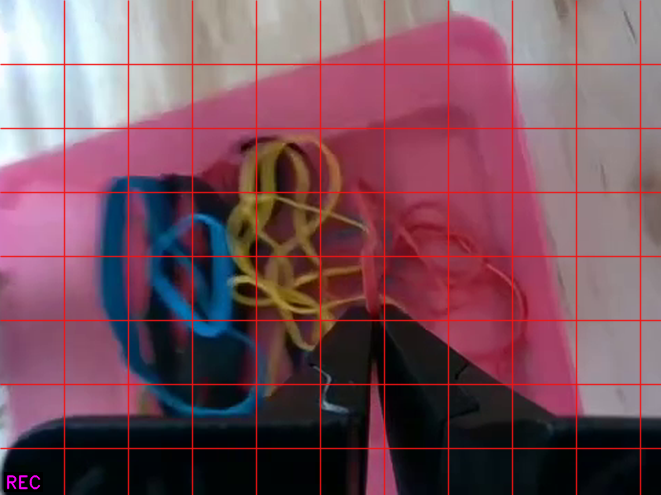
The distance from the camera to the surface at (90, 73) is 0.29 m.
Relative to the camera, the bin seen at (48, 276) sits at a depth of 0.25 m.
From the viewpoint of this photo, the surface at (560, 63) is 0.21 m away.
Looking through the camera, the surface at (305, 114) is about 0.21 m away.
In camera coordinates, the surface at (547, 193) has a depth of 0.21 m.
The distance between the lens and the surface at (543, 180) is 0.21 m.
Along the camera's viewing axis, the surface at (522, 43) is 0.21 m out.
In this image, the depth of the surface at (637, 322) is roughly 0.19 m.
